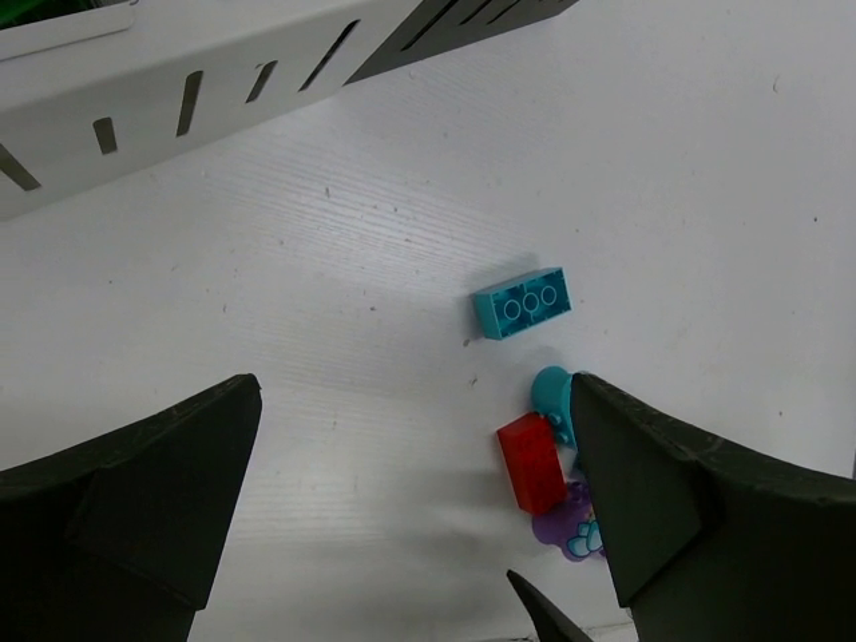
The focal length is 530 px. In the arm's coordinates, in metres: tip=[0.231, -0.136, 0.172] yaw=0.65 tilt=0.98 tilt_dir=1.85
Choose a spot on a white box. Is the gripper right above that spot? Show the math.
White box: pixel (161, 80)
Going straight down, the gripper lands at: (282, 356)
Offset right in the picture ≈ -0.063 m
Offset up in the picture ≈ 0.093 m
Picture right, in the arm's axes = (cos(yaw), sin(yaw)) = (cos(0.65), sin(0.65)) = (0.796, 0.605)
Picture up, in the arm's axes = (-sin(yaw), cos(yaw)) = (-0.605, 0.796)
Move = offset right × picture right + offset up × picture up = -0.063 × (0.796, 0.605) + 0.093 × (-0.605, 0.796) = (-0.106, 0.036) m
New position = tip + move = (0.231, -0.136) + (-0.106, 0.036) = (0.125, -0.100) m
Distance to move = √((-0.106)² + 0.036²) = 0.112 m
Lined up (within 0.02 m)? 0.112 ≥ 0.02, so no
